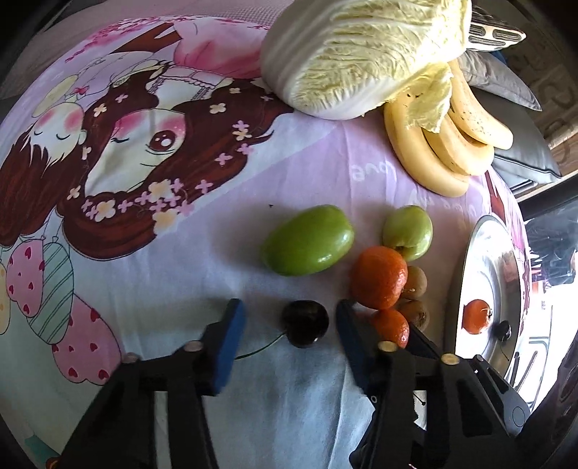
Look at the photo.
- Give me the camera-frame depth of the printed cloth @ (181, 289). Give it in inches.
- Relative to the camera, the printed cloth @ (181, 289) sits at a depth of 4.3 inches.
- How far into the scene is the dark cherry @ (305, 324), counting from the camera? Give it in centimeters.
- The range from the camera to the dark cherry @ (305, 324) is 11.1 centimeters.
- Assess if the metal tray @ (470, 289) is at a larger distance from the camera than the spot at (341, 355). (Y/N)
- Y.
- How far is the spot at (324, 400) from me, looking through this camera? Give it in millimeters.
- The spot at (324, 400) lies at roughly 117 millimeters from the camera.
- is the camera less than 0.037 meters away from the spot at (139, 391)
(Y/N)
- N.
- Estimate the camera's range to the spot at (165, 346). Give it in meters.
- The camera is separated from the spot at (165, 346) by 0.100 meters.
